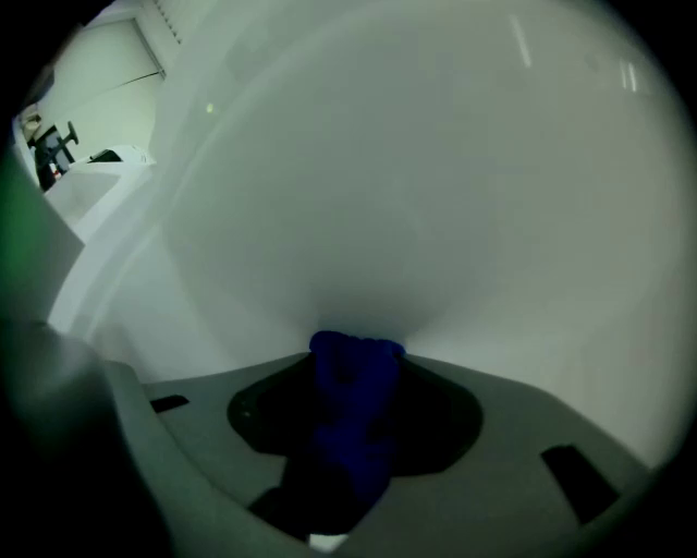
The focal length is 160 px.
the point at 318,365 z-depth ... 0.084 m
